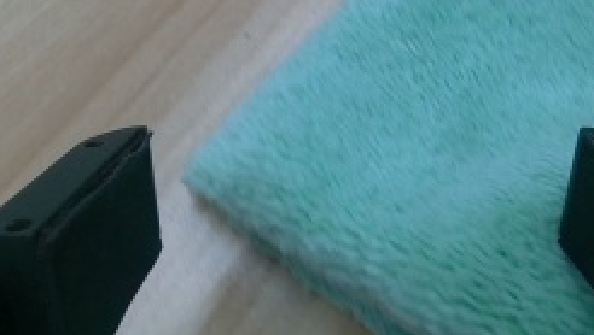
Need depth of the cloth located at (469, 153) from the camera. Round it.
12 cm
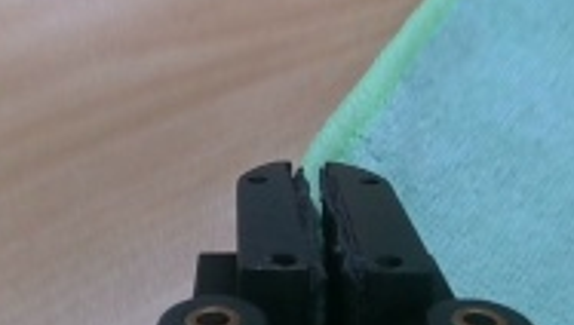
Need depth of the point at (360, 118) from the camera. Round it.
16 cm
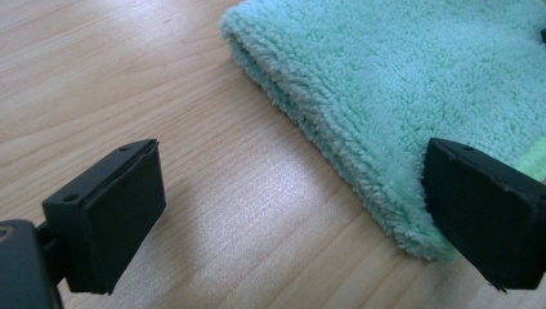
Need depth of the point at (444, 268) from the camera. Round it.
9 cm
